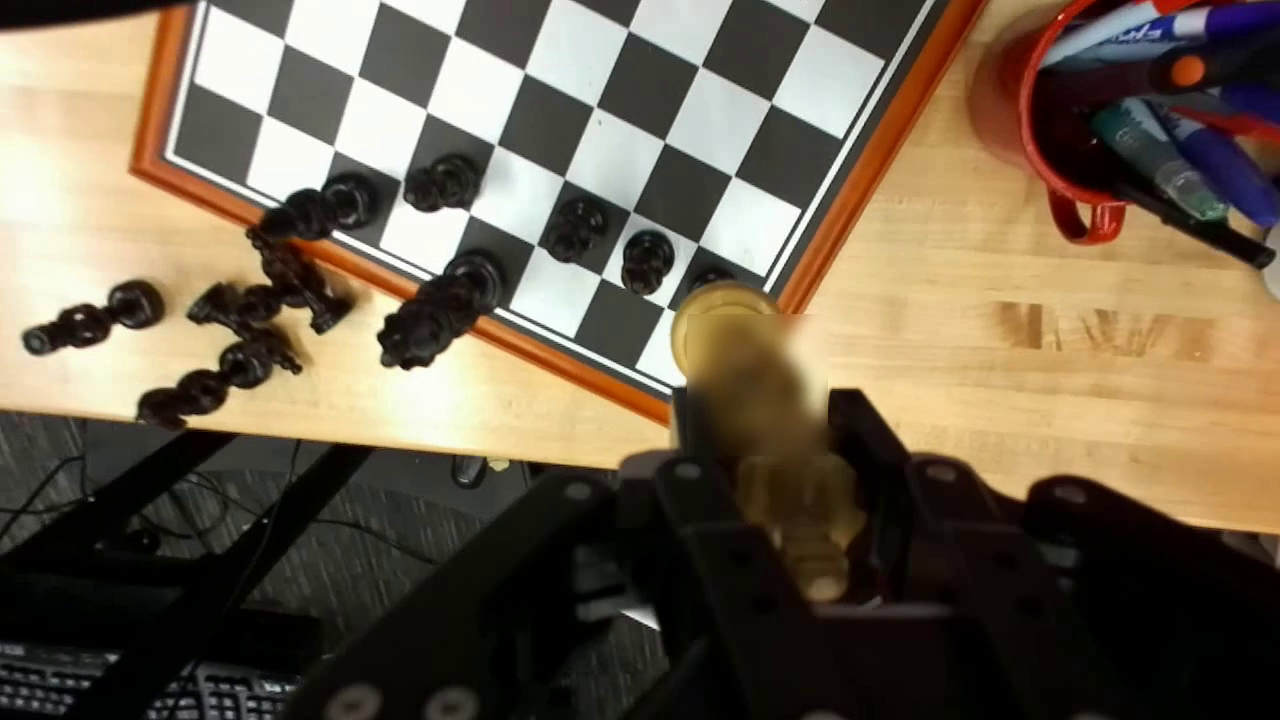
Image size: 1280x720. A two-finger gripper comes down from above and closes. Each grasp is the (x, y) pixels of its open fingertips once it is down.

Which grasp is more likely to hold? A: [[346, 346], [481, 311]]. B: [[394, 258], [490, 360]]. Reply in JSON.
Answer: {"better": "A", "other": "slips"}

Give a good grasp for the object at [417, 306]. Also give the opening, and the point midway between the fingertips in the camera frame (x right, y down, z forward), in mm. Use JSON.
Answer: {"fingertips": [[383, 277], [447, 389]], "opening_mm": 56, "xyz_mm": [-99, -11, 322]}

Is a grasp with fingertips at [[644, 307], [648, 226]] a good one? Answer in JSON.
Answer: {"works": true}

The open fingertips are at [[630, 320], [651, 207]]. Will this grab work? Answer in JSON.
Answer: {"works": true}

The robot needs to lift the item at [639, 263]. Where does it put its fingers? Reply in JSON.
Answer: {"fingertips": [[604, 252], [683, 283]]}

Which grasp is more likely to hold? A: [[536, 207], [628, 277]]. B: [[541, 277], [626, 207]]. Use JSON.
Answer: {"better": "B", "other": "blocked"}

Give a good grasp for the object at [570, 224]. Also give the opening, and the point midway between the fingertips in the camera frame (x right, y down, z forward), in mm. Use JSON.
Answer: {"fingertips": [[543, 202], [604, 262]], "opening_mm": 42, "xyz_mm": [-33, -64, 365]}

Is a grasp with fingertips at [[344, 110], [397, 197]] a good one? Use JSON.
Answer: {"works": false, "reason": "misses"}

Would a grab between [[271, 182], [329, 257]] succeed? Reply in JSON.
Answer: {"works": true}

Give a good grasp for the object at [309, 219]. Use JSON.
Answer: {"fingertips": [[254, 204], [349, 227]]}

